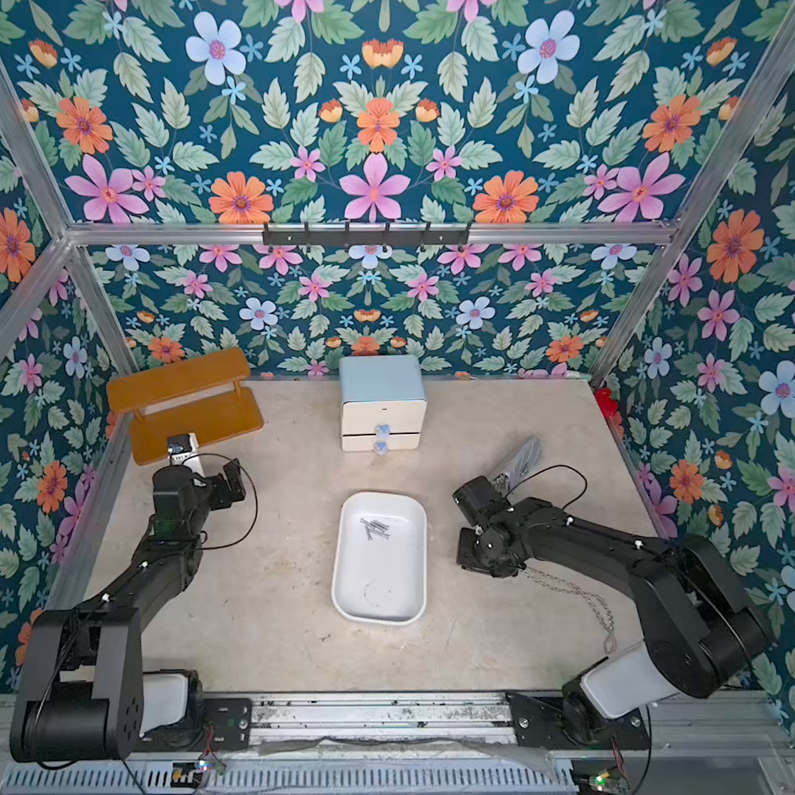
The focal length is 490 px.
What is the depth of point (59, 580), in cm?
95.4
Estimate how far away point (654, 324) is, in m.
1.05
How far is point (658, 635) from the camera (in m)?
0.47
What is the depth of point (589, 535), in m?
0.56
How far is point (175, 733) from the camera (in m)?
0.69
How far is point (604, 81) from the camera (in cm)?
76.5
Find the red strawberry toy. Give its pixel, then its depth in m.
(608, 405), 1.182 m
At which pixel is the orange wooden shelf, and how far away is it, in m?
(238, 412), 1.161 m
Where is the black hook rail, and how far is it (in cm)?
(307, 236), 93.3 cm
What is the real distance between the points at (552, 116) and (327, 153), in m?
0.38
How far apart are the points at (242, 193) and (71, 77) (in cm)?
30.1
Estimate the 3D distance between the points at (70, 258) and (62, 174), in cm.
14.9
